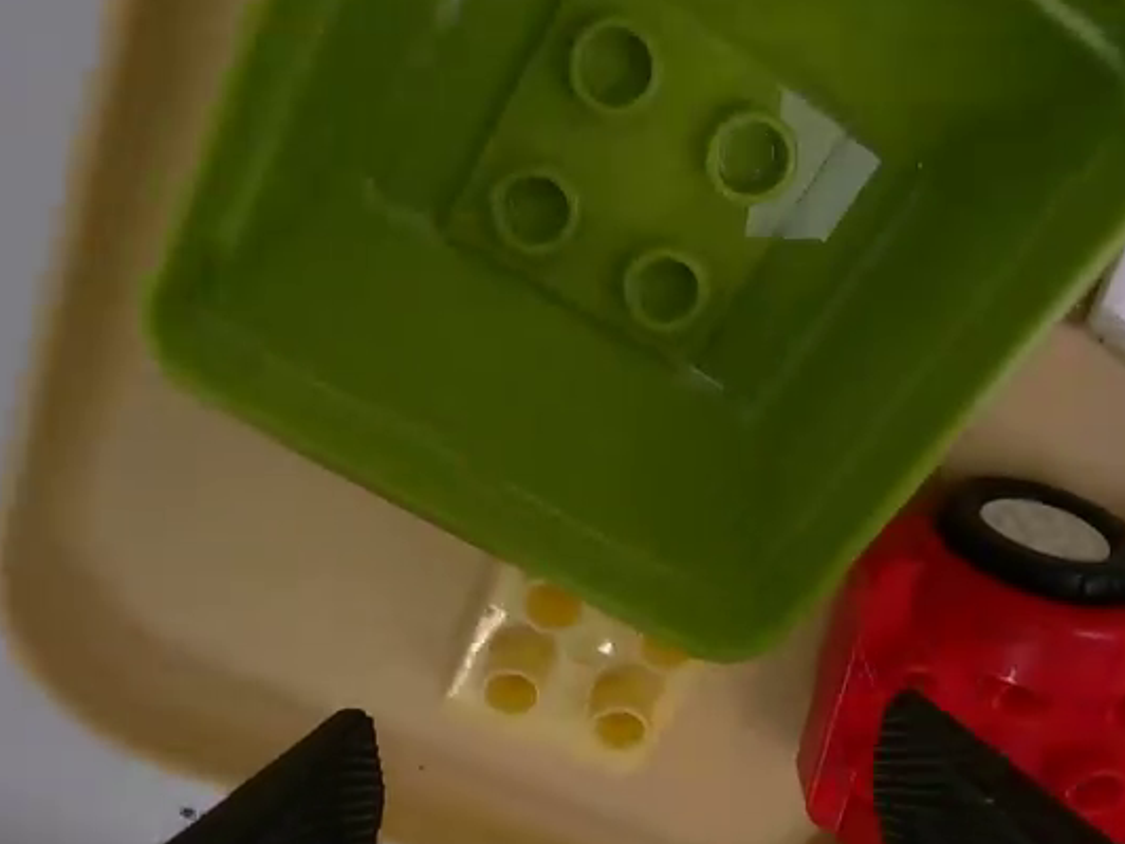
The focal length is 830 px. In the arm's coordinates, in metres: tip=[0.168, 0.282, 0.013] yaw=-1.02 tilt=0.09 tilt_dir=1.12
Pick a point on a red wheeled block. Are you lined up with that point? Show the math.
Red wheeled block: at (1047, 673)
Going straight down, the gripper lands at: (637, 550)
Offset right in the picture ≈ 0.058 m
Offset up in the picture ≈ -0.005 m
Picture right, in the arm's axes = (cos(yaw), sin(yaw)) = (cos(-1.02), sin(-1.02)) = (0.523, -0.852)
Picture up, in the arm's axes = (-sin(yaw), cos(yaw)) = (0.852, 0.523)
Move = offset right * picture right + offset up * picture up = 0.058 * (0.523, -0.852) + (-0.005) * (0.852, 0.523) = (0.026, -0.052) m
Goal = tip + move = (0.168, 0.282) + (0.026, -0.052) = (0.194, 0.230) m
Distance to move = sqrt(0.026^2 + (-0.052)^2) = 0.058 m
Lined up (within 0.02 m)? 0.058 >= 0.02, so no
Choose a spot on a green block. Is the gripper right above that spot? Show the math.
Green block: at (624, 250)
Going straight down, the gripper lands at: (637, 550)
Offset right in the picture ≈ -0.001 m
Offset up in the picture ≈ 0.052 m
Picture right, in the arm's axes = (cos(yaw), sin(yaw)) = (cos(-1.02), sin(-1.02)) = (0.523, -0.852)
Picture up, in the arm's axes = (-sin(yaw), cos(yaw)) = (0.852, 0.523)
Move = offset right * picture right + offset up * picture up = -0.001 * (0.523, -0.852) + 0.052 * (0.852, 0.523) = (0.044, 0.028) m
Goal = tip + move = (0.168, 0.282) + (0.044, 0.028) = (0.212, 0.310) m
Distance to move = sqrt(0.044^2 + 0.028^2) = 0.052 m
Lined up (within 0.02 m)? 0.052 >= 0.02, so no
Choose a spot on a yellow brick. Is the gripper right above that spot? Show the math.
Yellow brick: at (565, 673)
Going straight down, the gripper lands at: (637, 550)
Offset right in the picture ≈ -0.012 m
Offset up in the picture ≈ -0.017 m
Picture right, in the arm's axes = (cos(yaw), sin(yaw)) = (cos(-1.02), sin(-1.02)) = (0.523, -0.852)
Picture up, in the arm's axes = (-sin(yaw), cos(yaw)) = (0.852, 0.523)
Move = offset right * picture right + offset up * picture up = -0.012 * (0.523, -0.852) + (-0.017) * (0.852, 0.523) = (-0.021, 0.001) m
Goal = tip + move = (0.168, 0.282) + (-0.021, 0.001) = (0.147, 0.283) m
Distance to move = sqrt((-0.021)^2 + 0.001^2) = 0.021 m
Lined up (within 0.02 m)? 0.021 >= 0.02, so no
